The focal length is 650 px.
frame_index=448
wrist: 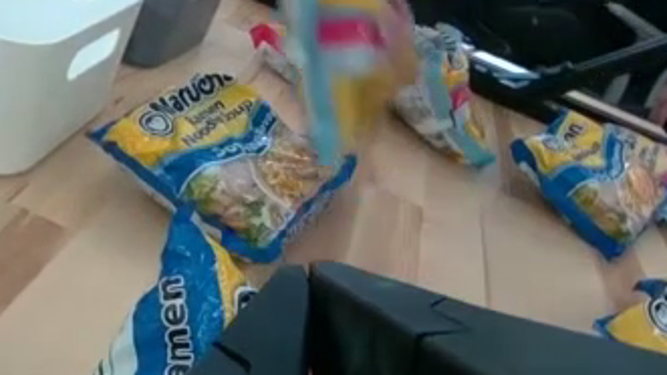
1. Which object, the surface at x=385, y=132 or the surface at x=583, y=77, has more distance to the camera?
the surface at x=583, y=77
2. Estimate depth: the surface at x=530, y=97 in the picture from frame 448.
29.7in
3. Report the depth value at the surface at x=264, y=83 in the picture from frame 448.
21.8in
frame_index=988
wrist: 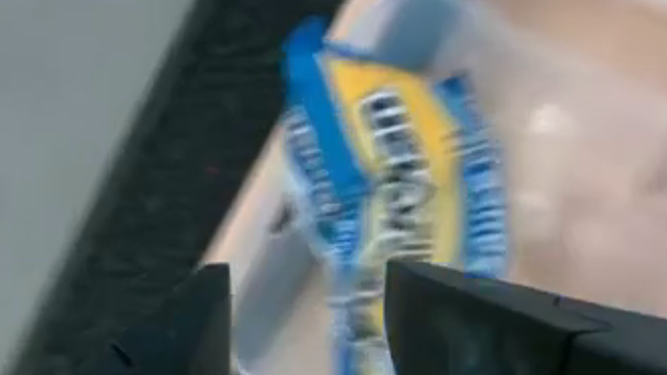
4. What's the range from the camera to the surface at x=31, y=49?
53.5in
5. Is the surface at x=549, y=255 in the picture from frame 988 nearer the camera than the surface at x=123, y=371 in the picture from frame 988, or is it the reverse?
the surface at x=123, y=371 in the picture from frame 988
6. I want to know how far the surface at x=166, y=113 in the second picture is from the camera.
22.5in
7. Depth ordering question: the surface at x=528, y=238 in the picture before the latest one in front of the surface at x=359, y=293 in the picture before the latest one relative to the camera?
no
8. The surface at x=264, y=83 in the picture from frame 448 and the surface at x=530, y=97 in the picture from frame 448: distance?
13.4in
